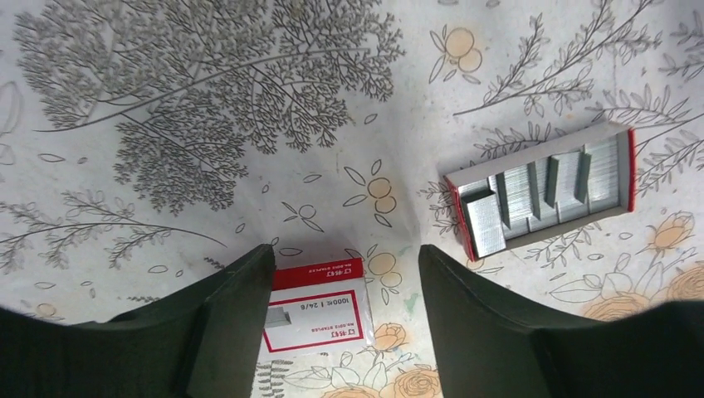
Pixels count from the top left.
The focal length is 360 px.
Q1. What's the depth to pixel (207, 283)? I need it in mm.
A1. roughly 98 mm

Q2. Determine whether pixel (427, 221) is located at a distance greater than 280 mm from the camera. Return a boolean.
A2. false

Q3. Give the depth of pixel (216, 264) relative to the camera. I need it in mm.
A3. roughly 158 mm

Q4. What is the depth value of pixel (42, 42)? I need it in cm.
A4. roughly 12.0 cm

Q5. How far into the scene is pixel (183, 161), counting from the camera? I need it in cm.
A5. roughly 13.9 cm

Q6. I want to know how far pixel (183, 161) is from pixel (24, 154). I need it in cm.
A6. roughly 5.9 cm

